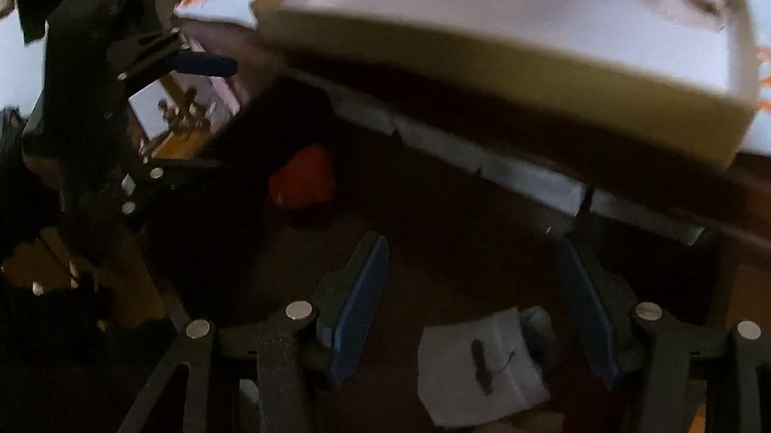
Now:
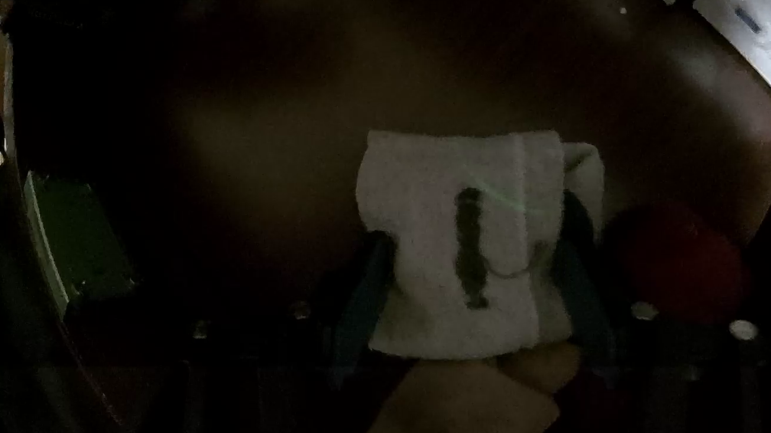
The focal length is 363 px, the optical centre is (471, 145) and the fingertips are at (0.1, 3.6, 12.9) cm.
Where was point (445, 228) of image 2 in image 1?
[468, 361]
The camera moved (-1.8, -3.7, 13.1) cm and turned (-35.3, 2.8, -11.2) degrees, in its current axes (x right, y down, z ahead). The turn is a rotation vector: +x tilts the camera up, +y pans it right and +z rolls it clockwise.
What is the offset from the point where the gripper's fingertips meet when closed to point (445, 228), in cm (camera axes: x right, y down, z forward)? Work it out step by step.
Match in image 1: (468, 361)
Lens distortion: too large to triangulate
Estimated depth: about 11.0 cm
Right of the camera = (x - centre x) * depth / focal length = (445 - 471) * 11.0 / 363 = -0.8 cm
Down from the camera = (y - centre y) * depth / focal length = (228 - 145) * 11.0 / 363 = 2.5 cm
Offset = (right, down, depth) - fingertips = (-0.8, 2.5, 11.0) - (0.1, 3.6, 12.9) = (-0.9, -1.1, -1.9) cm
Between the fingers? maybe
